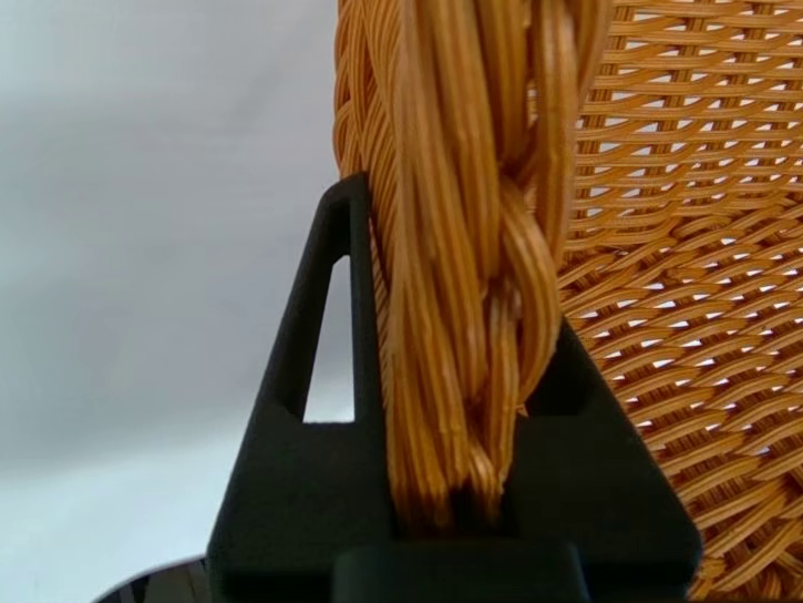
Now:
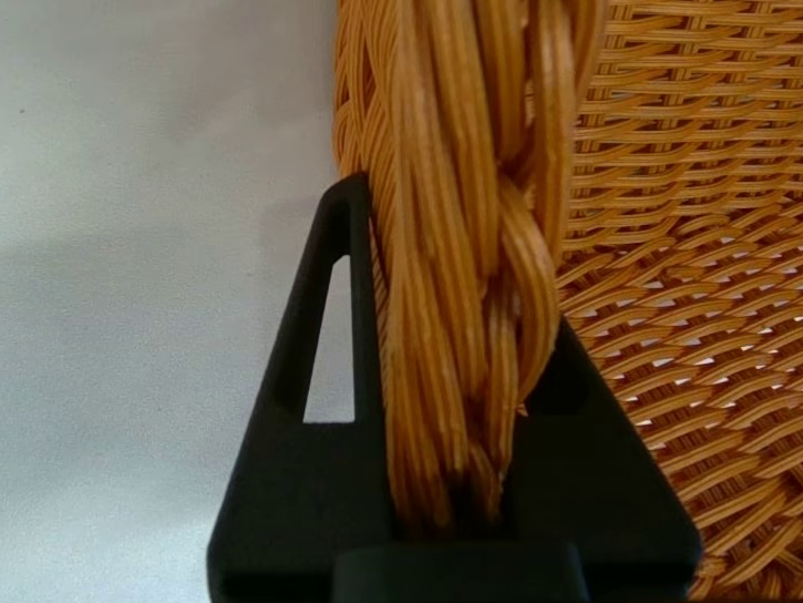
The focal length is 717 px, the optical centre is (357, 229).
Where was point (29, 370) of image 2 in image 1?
[80, 355]
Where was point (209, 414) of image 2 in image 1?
[184, 401]
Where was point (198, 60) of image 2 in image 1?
[200, 174]
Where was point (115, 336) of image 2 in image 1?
[134, 338]
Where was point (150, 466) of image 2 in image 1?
[142, 436]
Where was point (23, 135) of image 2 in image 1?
[103, 209]
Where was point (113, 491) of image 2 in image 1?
[117, 453]
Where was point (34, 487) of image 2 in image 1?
[69, 441]
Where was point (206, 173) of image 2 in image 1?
[198, 239]
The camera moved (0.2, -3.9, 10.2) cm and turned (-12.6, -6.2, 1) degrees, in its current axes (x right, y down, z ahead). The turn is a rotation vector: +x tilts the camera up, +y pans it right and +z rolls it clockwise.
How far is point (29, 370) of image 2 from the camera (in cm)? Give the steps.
Match in image 1: (80, 355)
Lens distortion: small
Without the rotation = (80, 355) rotated by (12.6, 6.2, -1) degrees = (170, 198)
Shift in y = 198 - 370 = -172 px
Pixels from centre = 198 - 229 = -31 px
Depth = (focal length × move down - pixels from centre × move ahead) / shift = (717 × (-3.9) - (-31) × 10.2) / (-172) = (-2796.3 - (-316.2)) / (-172) = -2480.1 / (-172) = 14.4 cm
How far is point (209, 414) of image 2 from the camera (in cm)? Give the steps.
Match in image 1: (184, 401)
Lens distortion: small
Without the rotation = (184, 401) rotated by (12.6, 6.2, -1) degrees = (270, 240)
Shift in y = 240 - 414 = -174 px
Pixels from centre = 240 - 229 = 11 px
Depth = (focal length × move down - pixels from centre × move ahead) / shift = (717 × (-3.9) - 11 × 10.2) / (-174) = (-2796.3 - 112.2) / (-174) = -2908.5 / (-174) = 16.7 cm
